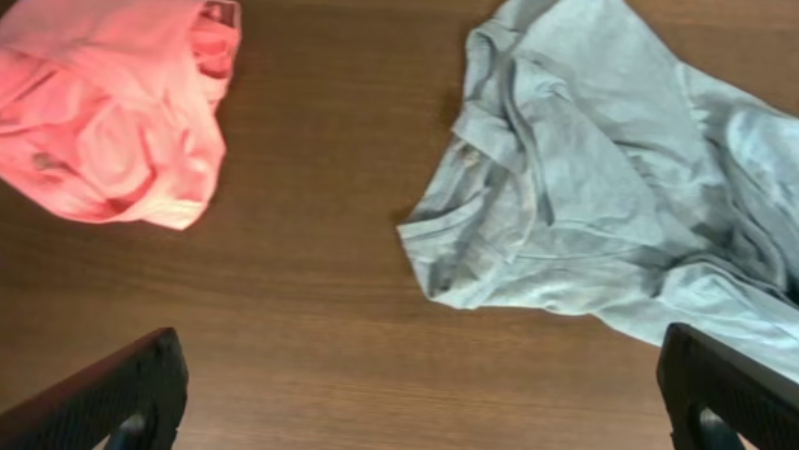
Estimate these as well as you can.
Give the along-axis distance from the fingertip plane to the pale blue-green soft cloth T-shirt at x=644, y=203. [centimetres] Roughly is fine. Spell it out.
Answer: twenty-seven centimetres
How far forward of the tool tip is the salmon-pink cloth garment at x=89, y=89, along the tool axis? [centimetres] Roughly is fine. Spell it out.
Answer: thirty-two centimetres
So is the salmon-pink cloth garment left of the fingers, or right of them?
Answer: left
